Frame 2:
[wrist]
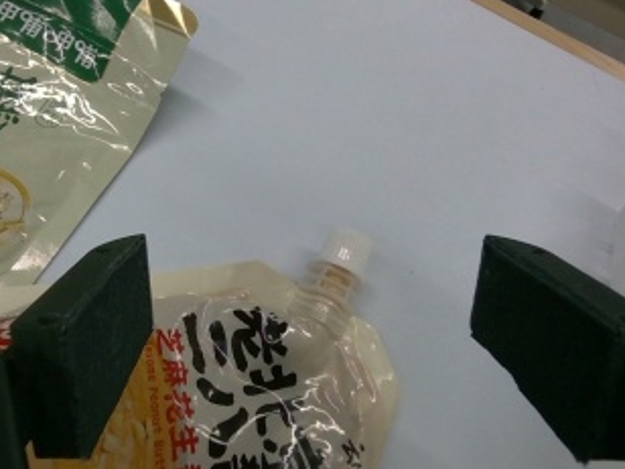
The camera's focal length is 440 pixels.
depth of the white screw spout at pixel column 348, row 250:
0.185 m
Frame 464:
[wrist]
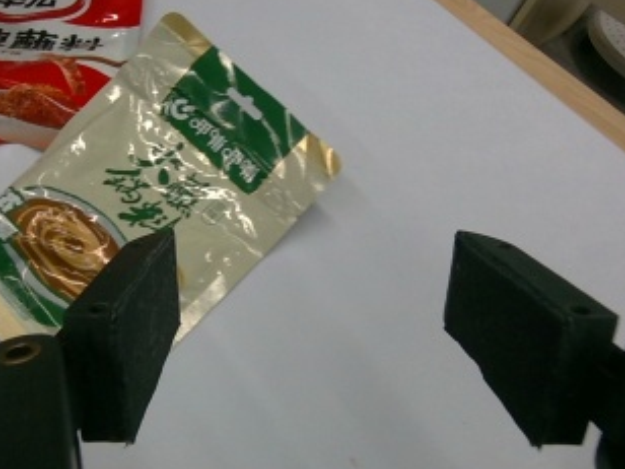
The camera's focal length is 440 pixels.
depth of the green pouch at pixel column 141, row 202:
0.214 m
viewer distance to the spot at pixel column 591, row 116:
0.419 m
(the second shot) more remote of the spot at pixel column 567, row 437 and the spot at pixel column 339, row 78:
the spot at pixel column 339, row 78
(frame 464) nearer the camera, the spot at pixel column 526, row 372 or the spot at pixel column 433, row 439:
the spot at pixel column 526, row 372
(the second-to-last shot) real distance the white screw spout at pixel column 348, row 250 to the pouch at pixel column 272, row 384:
0.065 m
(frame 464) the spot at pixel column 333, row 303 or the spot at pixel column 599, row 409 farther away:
the spot at pixel column 333, row 303
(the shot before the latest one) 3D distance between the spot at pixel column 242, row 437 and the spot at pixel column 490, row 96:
0.252 m
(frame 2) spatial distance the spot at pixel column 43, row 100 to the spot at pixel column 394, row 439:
0.183 m
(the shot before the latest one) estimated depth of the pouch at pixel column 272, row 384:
0.145 m
